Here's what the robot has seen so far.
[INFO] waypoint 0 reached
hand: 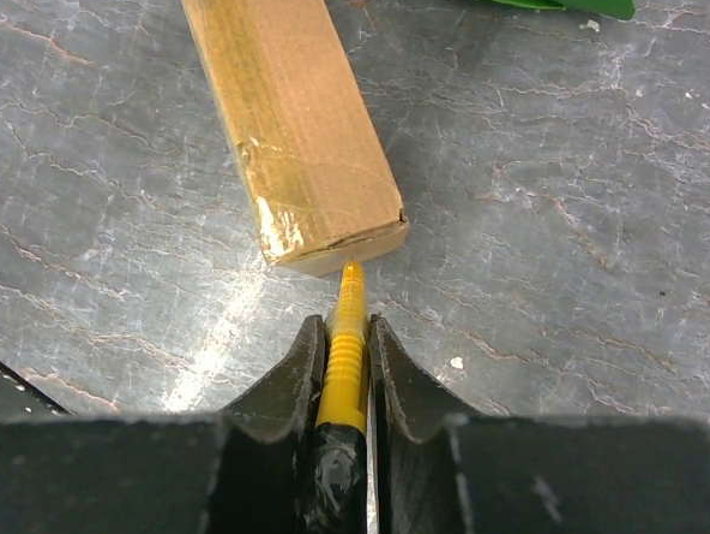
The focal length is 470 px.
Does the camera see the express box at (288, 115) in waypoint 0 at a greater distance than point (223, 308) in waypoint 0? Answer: no
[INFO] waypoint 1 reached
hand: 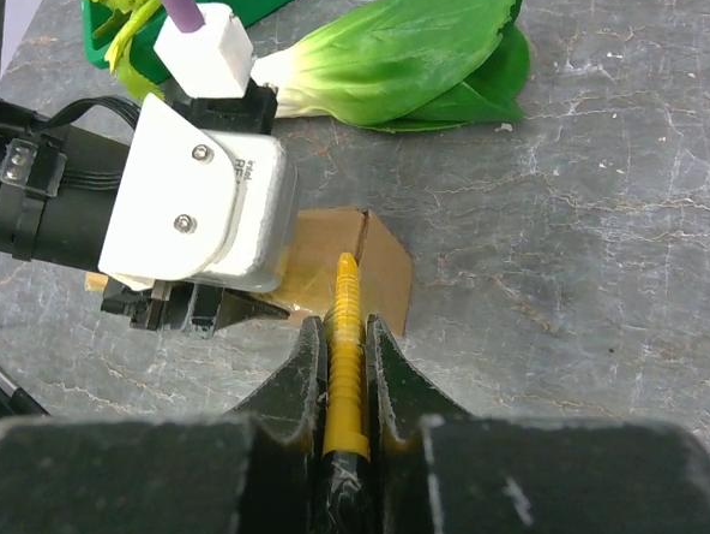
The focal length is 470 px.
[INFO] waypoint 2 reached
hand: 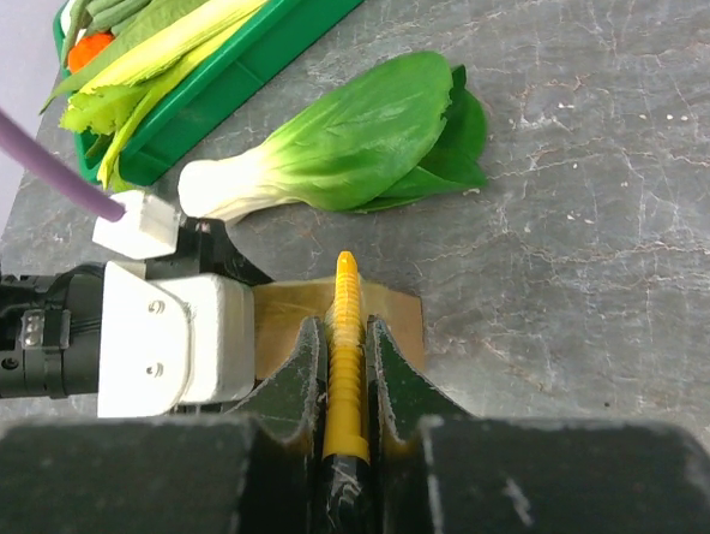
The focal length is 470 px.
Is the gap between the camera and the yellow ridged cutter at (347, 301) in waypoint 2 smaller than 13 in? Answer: yes
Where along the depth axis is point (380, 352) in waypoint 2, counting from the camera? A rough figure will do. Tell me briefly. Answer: That's 4 in.
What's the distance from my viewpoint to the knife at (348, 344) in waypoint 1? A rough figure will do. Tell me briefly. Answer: Roughly 5 in from the viewpoint.
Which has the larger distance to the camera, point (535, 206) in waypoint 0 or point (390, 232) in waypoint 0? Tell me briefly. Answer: Point (535, 206) in waypoint 0 lies farther out.
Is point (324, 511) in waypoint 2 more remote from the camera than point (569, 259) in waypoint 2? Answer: no
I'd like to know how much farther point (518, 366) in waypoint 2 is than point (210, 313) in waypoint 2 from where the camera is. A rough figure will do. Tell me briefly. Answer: Depth difference is 5 in.
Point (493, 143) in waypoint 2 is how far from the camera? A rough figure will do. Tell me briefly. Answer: 12 in from the camera.
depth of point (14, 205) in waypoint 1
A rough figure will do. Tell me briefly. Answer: About 7 in.
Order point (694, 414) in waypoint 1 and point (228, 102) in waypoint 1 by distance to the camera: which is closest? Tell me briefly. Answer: Point (228, 102) in waypoint 1 is closer.
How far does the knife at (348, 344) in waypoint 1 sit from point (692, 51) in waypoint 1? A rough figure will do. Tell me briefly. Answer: approx 12 in
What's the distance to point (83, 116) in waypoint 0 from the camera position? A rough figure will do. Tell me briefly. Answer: 11 in or so.
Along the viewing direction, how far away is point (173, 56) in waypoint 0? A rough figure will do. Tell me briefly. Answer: Somewhere near 11 in.
